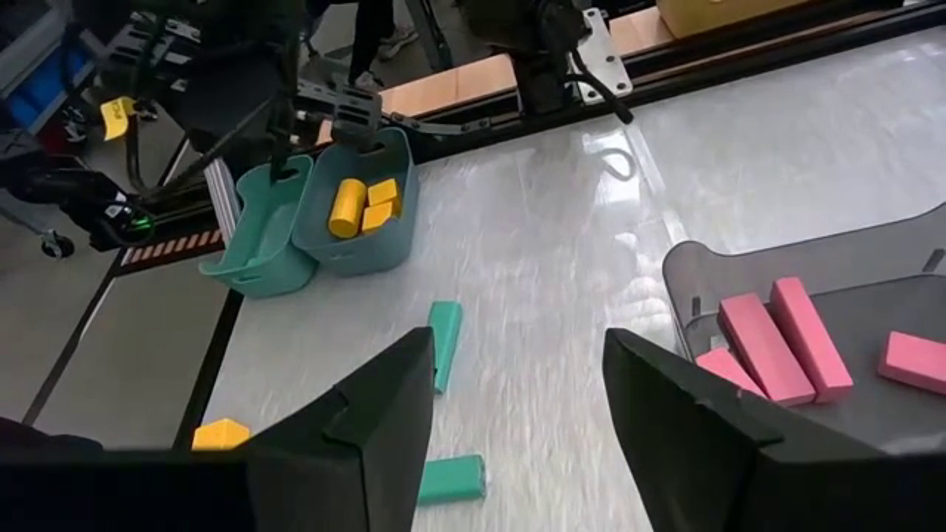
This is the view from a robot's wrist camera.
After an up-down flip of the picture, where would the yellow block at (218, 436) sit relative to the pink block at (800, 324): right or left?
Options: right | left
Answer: left
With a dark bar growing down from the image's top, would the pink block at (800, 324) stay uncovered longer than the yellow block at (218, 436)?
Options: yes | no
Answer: no
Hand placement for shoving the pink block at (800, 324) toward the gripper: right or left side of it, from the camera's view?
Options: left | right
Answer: right
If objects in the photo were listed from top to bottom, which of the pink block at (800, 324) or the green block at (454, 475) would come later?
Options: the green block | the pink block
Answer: the green block
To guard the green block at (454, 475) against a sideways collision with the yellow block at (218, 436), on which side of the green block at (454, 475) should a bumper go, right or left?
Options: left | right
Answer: left
